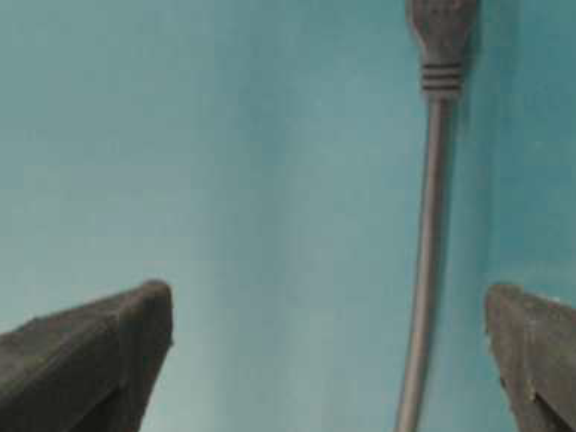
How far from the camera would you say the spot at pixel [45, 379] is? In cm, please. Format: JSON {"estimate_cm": 10.1}
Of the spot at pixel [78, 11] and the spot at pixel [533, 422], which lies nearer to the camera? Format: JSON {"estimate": "spot at pixel [533, 422]"}
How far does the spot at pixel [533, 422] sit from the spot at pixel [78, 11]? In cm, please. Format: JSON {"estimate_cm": 15.5}
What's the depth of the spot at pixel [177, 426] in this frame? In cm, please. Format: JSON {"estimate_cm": 26.5}
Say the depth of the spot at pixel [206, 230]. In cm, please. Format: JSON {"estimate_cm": 24.8}
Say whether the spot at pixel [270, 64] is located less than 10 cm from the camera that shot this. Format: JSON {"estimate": false}
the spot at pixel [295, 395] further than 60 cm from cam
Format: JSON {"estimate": false}
